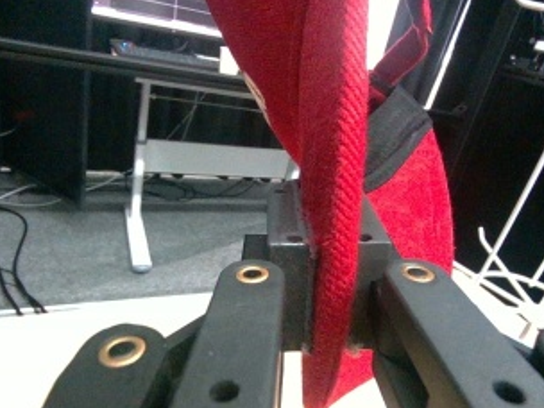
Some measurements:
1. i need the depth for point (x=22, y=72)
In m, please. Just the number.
1.52
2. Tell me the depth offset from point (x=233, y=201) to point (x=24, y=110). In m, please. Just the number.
-0.59
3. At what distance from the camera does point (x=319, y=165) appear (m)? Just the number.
0.08
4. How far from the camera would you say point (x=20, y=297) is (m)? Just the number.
1.24
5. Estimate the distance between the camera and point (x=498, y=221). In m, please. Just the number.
1.41
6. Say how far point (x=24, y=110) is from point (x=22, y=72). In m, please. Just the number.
0.15
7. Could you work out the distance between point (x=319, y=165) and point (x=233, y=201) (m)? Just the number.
2.11
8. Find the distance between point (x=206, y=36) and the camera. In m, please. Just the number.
1.47
